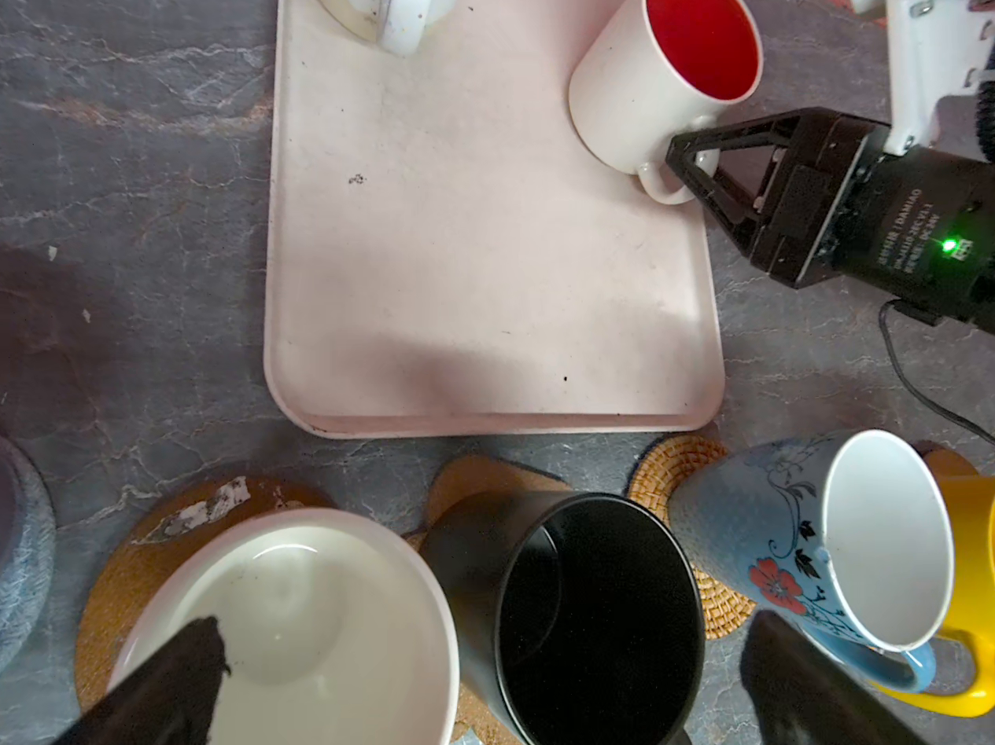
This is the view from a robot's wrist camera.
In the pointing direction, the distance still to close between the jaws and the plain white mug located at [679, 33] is 30.6 centimeters.
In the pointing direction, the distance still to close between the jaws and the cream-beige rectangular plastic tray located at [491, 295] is 21.7 centimeters.
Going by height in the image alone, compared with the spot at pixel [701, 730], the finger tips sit higher.
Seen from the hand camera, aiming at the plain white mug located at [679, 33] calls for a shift up.
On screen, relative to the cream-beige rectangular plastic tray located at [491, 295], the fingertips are lower.
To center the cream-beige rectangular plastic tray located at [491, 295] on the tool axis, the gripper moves 0.8 centimeters right and 2.4 centimeters down.
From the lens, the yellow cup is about 25.1 centimeters away.
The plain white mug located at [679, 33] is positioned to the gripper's right.
